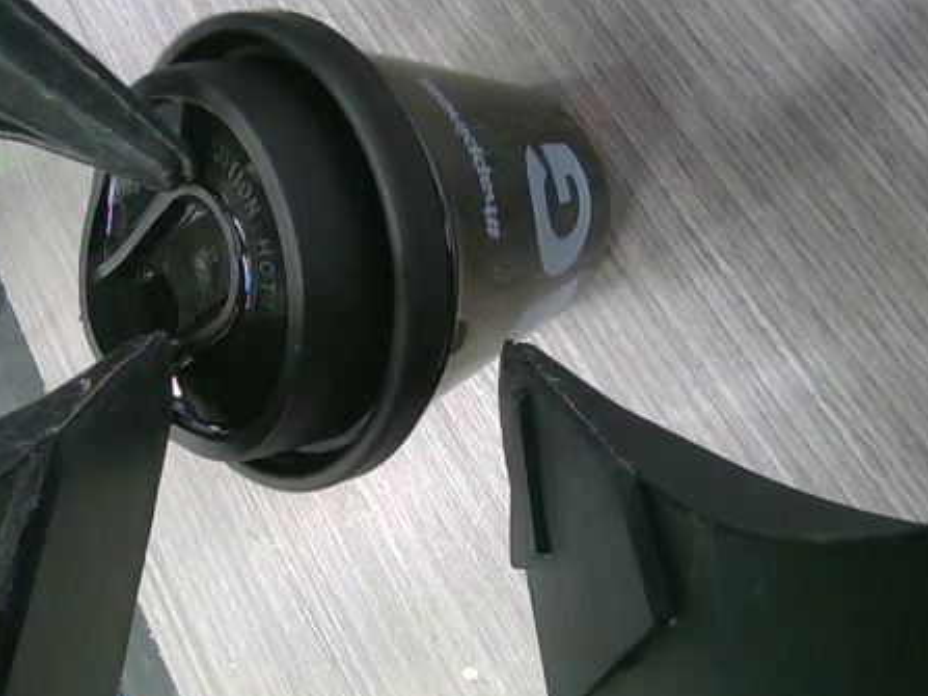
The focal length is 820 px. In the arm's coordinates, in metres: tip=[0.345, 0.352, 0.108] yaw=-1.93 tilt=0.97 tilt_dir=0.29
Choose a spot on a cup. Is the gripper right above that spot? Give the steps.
Cup: at (366, 262)
Spot straight below the gripper: (332, 359)
Gap right in the picture ~ 0.018 m
Gap up in the picture ~ 0.022 m
Picture right, in the arm's axes = (cos(yaw), sin(yaw)) = (cos(-1.93), sin(-1.93)) = (-0.352, -0.936)
Picture up, in the arm's axes = (-sin(yaw), cos(yaw)) = (0.936, -0.352)
Move = gap right * picture right + gap up * picture up = 0.018 * (-0.352, -0.936) + 0.022 * (0.936, -0.352) = (0.014, -0.025) m
Goal = tip + move = (0.345, 0.352) + (0.014, -0.025) = (0.359, 0.327) m
Length of the move = sqrt(0.014**2 + (-0.025)**2) = 0.029 m
Lined up (within 0.02 m)? 0.029 >= 0.02, so no
